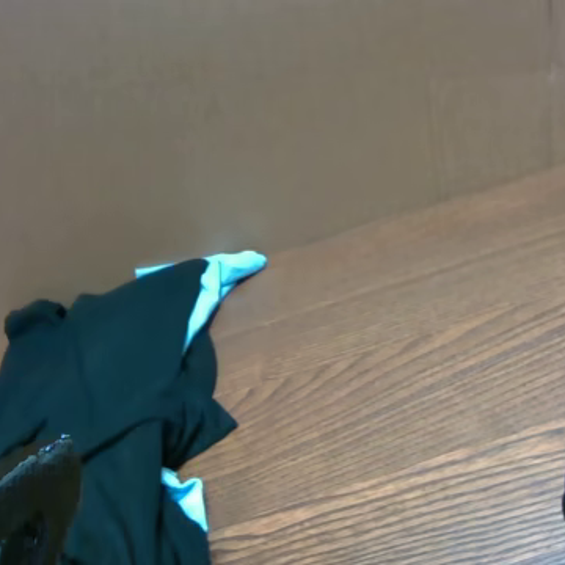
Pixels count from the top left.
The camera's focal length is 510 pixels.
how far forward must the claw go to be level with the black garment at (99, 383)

approx. 26.6 cm

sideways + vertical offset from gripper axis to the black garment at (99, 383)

left: 18.6 cm and down: 18.3 cm

